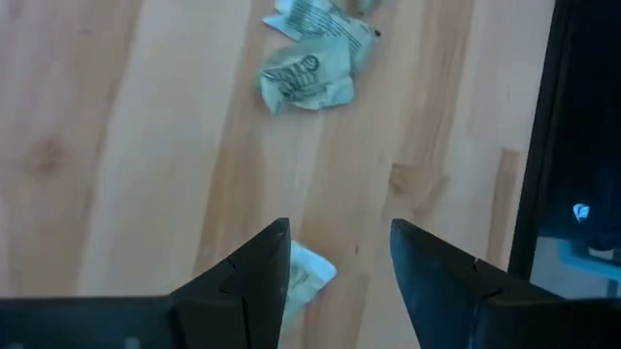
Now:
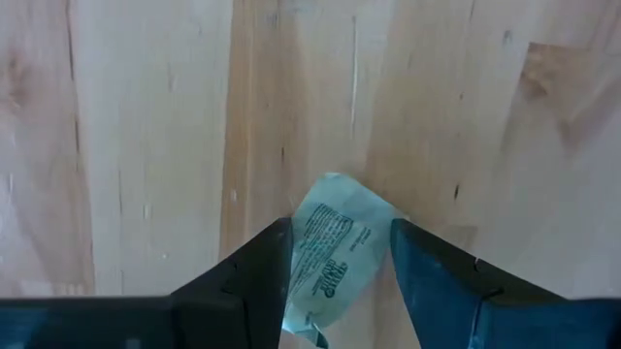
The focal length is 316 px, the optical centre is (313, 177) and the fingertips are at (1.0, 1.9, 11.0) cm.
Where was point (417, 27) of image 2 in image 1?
[333, 150]
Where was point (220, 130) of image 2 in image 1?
[203, 203]
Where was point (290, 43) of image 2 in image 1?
[257, 152]
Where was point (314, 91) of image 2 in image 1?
[270, 183]
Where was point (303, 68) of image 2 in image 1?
[264, 168]
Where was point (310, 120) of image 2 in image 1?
[266, 201]
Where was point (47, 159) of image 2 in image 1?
[56, 214]
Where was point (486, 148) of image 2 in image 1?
[372, 223]
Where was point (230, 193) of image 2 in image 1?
[204, 248]
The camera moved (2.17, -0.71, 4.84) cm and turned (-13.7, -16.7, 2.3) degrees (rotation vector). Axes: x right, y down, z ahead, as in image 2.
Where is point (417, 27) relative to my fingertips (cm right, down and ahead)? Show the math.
Same point in image 1: (333, 150)
Lens distortion: small
With the camera's turn undone = (333, 150) rotated by (13.7, 16.7, -2.3) degrees = (431, 63)
Disparity in y = 63 − 27 = 36 px
Pixels from centre = 63 − 177 = -114 px
Depth = (focal length × move down − pixels from centre × move ahead) / disparity = (316 × (-0.71) − (-114) × 4.84) / 36 = (-224.36 − (-551.76)) / 36 = 327.4 / 36 = 9.1 cm
Right of the camera = (x − centre x) × depth / focal length = (417 − 313) × 9.1 / 316 = 3.0 cm
Down from the camera = (y − centre y) × depth / focal length = (27 − 177) × 9.1 / 316 = -4.3 cm
Offset = (right, down, depth) − fingertips = (3.0, -4.3, 9.1) − (1.0, 1.9, 11.0) = (2.0, -6.2, -1.9) cm
Would closing now pinch that exact spot? no
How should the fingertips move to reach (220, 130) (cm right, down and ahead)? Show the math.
Same point in image 1: (203, 203)
Lens distortion: small
With the camera's turn undone = (203, 203) rotated by (13.7, 16.7, -2.3) degrees = (299, 130)
Disparity in x = 299 − 220 = 79 px
Pixels from centre = 299 − 313 = -14 px
Depth = (focal length × move right − pixels from centre × move ahead) / disparity = (316 × 2.17 − (-14) × 4.84) / 79 = (685.72 − (-67.76)) / 79 = 753.48 / 79 = 9.5 cm
Right of the camera = (x − centre x) × depth / focal length = (220 − 313) × 9.5 / 316 = -2.8 cm
Down from the camera = (y − centre y) × depth / focal length = (130 − 177) × 9.5 / 316 = -1.4 cm
Offset = (right, down, depth) − fingertips = (-2.8, -1.4, 9.5) − (1.0, 1.9, 11.0) = (-3.8, -3.3, -1.5) cm
Would closing now pinch that exact spot? no
